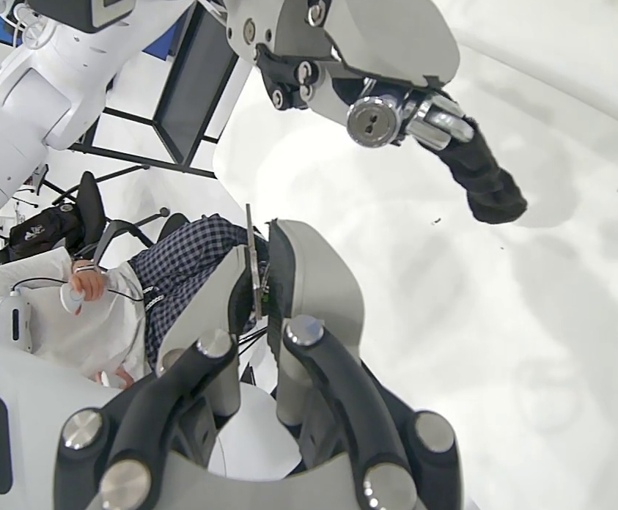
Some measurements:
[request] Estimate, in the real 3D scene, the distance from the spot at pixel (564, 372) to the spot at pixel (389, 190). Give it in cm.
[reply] The Euclidean distance from the spot at pixel (564, 372) to the spot at pixel (389, 190) measures 28.1 cm.
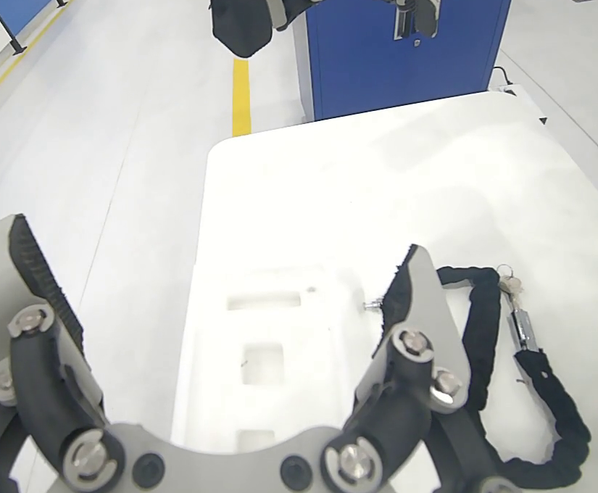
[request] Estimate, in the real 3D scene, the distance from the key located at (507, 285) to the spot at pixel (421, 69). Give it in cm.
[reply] The Euclidean distance from the key located at (507, 285) to the spot at pixel (421, 69) measures 100.9 cm.
